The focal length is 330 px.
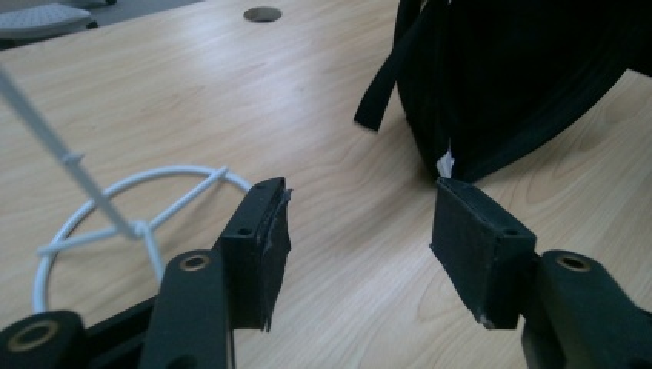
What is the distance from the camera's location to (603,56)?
0.192m

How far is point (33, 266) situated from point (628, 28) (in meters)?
0.366

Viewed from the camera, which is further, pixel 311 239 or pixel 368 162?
pixel 368 162

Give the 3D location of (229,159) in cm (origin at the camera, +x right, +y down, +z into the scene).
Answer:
(-7.5, -2.0, 25.9)

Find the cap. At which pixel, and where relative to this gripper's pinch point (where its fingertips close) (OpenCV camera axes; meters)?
(522, 76), offset (0.115, -0.077, 0.098)

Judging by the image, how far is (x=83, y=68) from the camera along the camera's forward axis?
1.104ft

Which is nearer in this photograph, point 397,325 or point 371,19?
point 397,325

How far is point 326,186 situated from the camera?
9.63 inches

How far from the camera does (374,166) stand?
0.259 m

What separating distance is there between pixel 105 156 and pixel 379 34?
1.045 ft

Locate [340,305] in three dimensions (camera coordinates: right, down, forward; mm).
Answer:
(8, 68, 188)

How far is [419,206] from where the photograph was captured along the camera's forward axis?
0.235 m

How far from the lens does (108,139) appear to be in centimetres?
27.1

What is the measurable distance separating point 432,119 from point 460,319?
0.117 m

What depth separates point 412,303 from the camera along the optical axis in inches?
7.48

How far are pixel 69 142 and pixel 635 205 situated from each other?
1.429 ft

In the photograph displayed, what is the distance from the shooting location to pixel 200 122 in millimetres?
287

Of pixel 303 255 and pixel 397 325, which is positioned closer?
pixel 397 325
